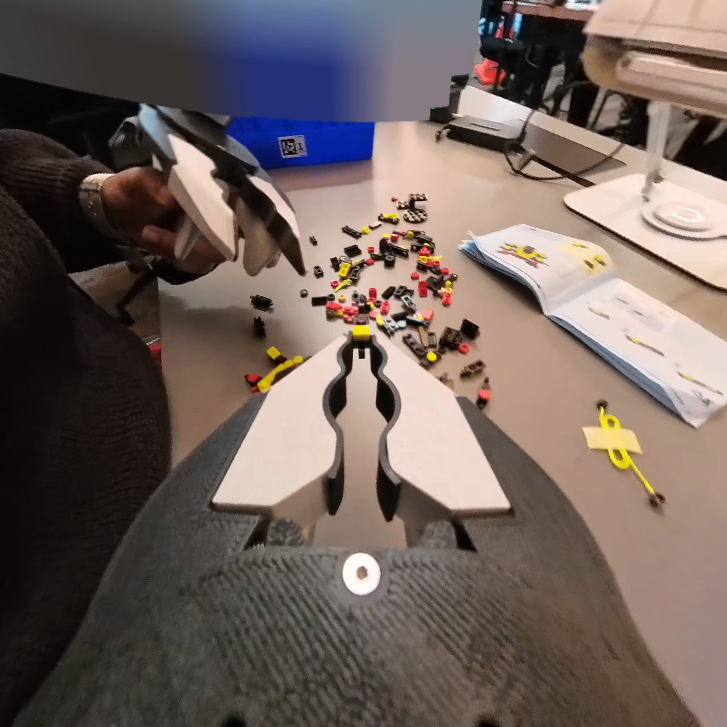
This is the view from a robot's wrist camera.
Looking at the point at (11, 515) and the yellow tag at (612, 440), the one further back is the yellow tag at (612, 440).
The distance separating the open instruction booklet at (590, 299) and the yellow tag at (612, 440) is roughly 14.8 cm.
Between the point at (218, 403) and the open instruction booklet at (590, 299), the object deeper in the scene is the open instruction booklet at (590, 299).
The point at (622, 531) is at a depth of 18.3 cm.
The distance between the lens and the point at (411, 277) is 33.3 cm.
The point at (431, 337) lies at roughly 27.6 cm from the camera.
